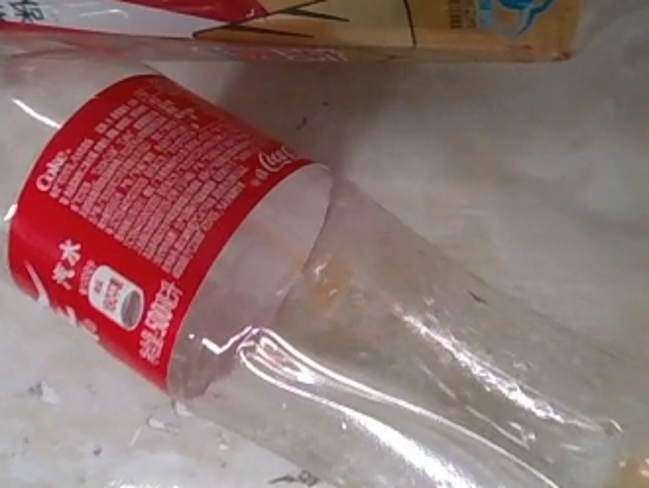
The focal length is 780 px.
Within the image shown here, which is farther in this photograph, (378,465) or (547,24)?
(378,465)

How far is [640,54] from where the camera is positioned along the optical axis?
177mm

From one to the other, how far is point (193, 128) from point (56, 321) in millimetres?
101

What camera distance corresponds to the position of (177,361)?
0.508ft

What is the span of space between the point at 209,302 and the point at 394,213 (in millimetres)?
66

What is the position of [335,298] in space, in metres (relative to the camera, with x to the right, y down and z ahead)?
(0.003, 0.014, 0.204)

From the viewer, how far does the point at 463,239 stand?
0.633 feet

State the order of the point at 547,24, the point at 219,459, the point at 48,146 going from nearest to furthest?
the point at 547,24 → the point at 48,146 → the point at 219,459

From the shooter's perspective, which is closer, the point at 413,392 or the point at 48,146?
the point at 48,146

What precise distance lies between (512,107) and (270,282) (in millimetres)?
76

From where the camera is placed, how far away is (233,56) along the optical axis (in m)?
0.18

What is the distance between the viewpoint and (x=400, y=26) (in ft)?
0.48

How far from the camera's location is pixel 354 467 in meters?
0.21

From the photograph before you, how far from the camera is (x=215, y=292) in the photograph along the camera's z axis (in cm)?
14.8

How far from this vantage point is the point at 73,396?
0.763 ft

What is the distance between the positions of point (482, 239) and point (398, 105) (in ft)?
0.13

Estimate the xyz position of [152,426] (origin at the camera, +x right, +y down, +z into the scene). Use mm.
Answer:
(-50, 53, 225)

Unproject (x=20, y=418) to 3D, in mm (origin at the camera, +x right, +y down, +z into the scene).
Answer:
(-95, 54, 239)

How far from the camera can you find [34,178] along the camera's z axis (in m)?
0.16

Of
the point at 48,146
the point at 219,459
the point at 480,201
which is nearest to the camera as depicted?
the point at 48,146

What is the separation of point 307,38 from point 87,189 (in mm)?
54

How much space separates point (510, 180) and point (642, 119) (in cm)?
3.3

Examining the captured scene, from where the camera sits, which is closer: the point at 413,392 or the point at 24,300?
the point at 413,392
